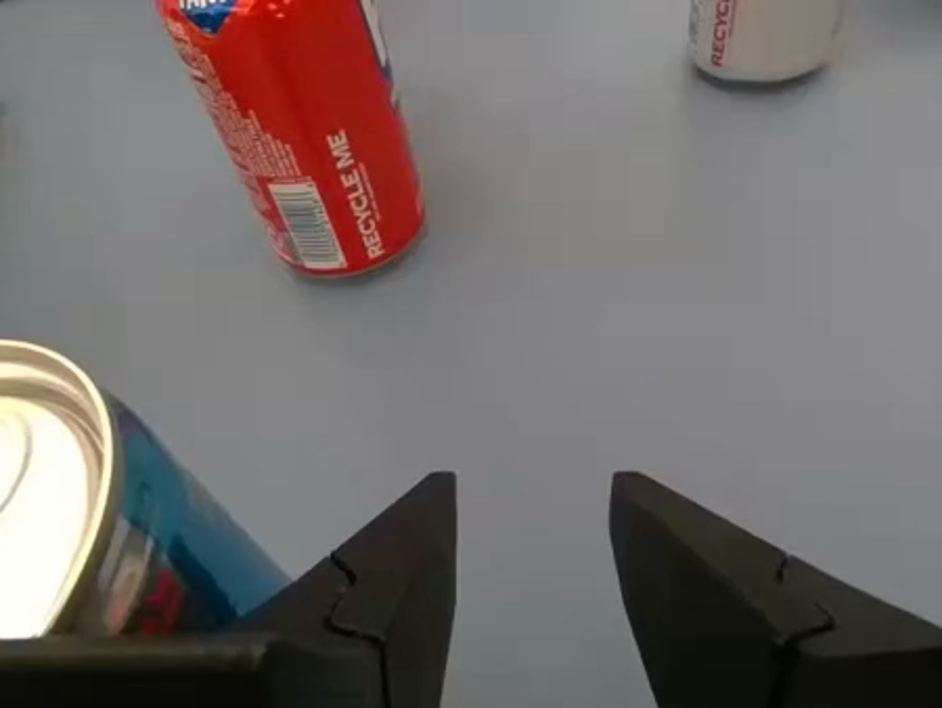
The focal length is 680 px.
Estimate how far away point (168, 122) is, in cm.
37.7
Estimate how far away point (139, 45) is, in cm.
44.8
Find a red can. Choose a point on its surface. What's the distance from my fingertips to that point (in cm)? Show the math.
Where the fingertips would meet: pixel (532, 502), depth ~ 11.0 cm
Red can: pixel (283, 55), depth ~ 19.6 cm
Ahead = object depth - fingertip depth = 19.6 - 11.0 = 8.6 cm
Right of the fingertips ~ -6.4 cm
Down from the fingertips ~ -11.4 cm
Total distance = sqrt(ahead**2 + right**2 + down**2) = sqrt(8.6**2 + (-6.4)**2 + (-11.4)**2) = 15.6 cm
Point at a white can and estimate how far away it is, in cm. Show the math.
Location: (763, 40)
Edges: (691, 40), (834, 40)
Size in the image = 834 - 691 = 143 px
True size ~ 5.9 cm
Depth = focal length * true size / size in the image = 680 * 5.9 / 143 = 28.1 cm
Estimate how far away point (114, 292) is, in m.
0.292
